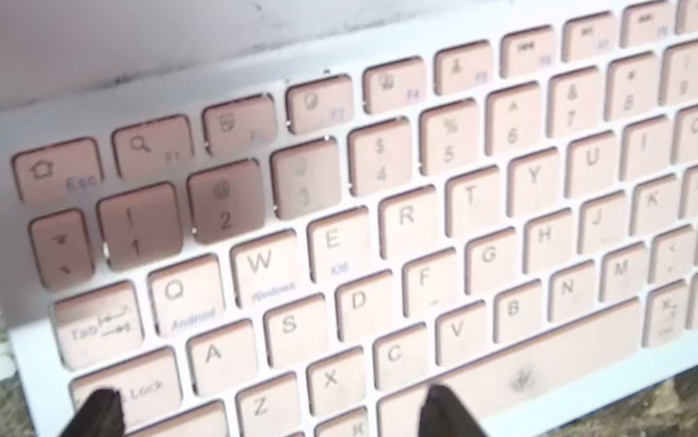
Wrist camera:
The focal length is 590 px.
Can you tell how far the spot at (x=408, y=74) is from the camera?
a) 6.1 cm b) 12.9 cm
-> b) 12.9 cm
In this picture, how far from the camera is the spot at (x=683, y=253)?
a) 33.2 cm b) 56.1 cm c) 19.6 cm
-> c) 19.6 cm
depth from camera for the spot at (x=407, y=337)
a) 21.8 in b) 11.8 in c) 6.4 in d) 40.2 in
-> c) 6.4 in
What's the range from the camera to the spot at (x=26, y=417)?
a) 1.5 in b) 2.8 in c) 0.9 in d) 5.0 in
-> d) 5.0 in
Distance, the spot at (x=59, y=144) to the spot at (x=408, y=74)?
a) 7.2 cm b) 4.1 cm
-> a) 7.2 cm
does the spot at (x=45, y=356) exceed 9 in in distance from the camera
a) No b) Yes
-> a) No
